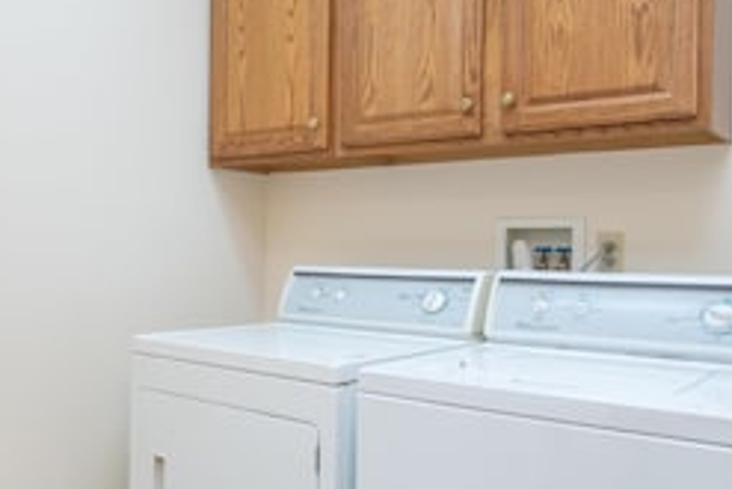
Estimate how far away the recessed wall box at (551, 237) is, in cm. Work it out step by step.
Edges: (497, 245), (593, 245)
True span ≈ 27.1 cm
Apparent span = 593 − 497 = 96 px
Focal length ≈ 760 px
Distance from the camera = focal length × true span ÷ apparent span = 760 × 27.1 ÷ 96 = 214.5 cm
